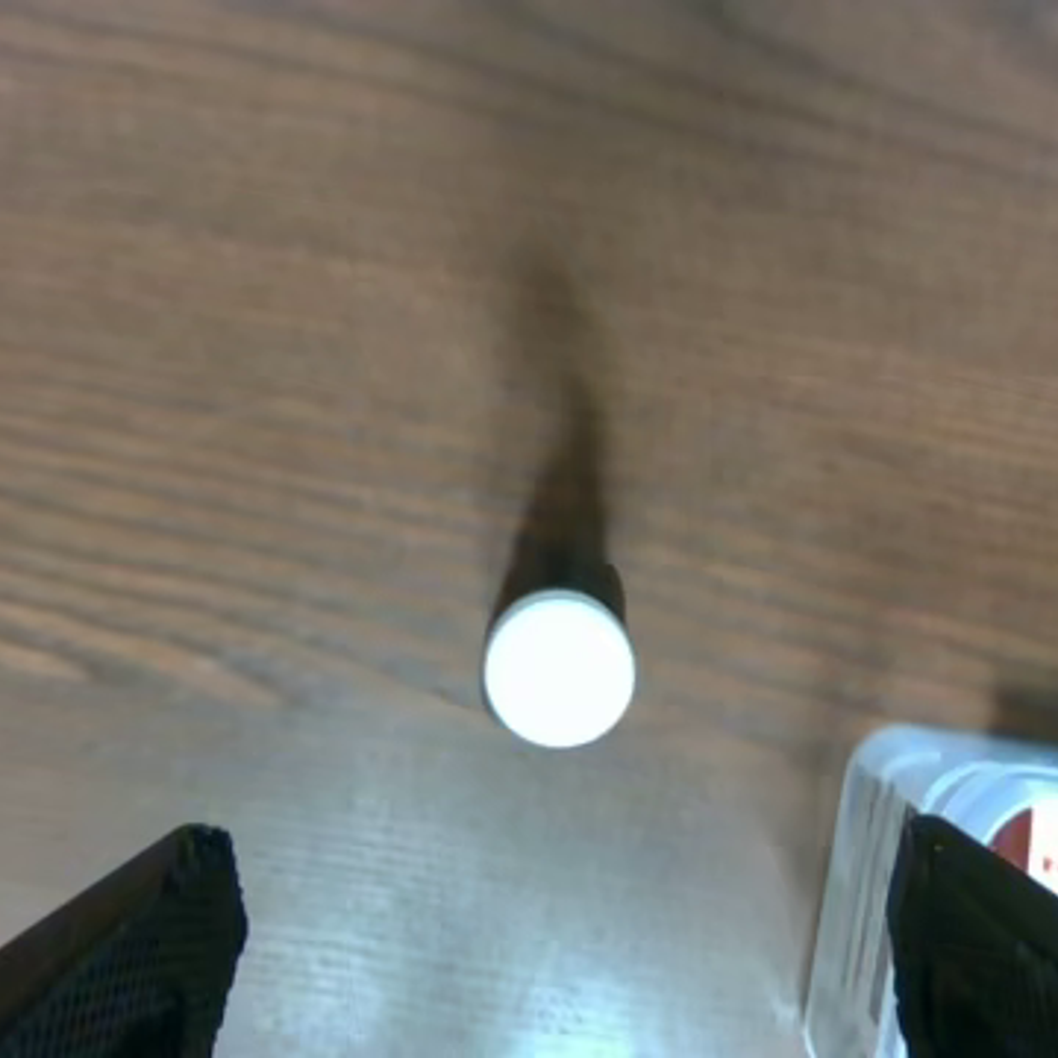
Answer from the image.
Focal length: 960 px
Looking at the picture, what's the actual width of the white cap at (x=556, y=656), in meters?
0.030 meters
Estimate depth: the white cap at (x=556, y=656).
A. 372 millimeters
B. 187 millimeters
B. 187 millimeters
